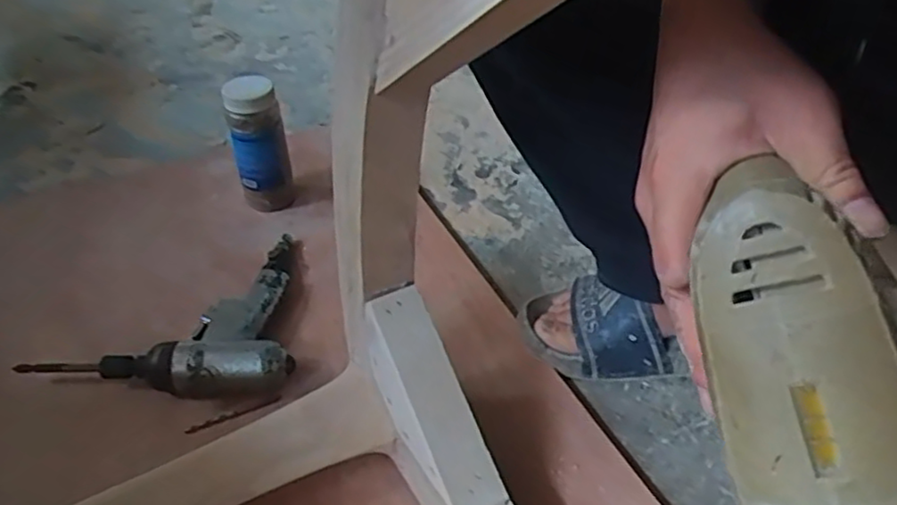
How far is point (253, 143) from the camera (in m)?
0.697
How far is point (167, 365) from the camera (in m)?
0.586
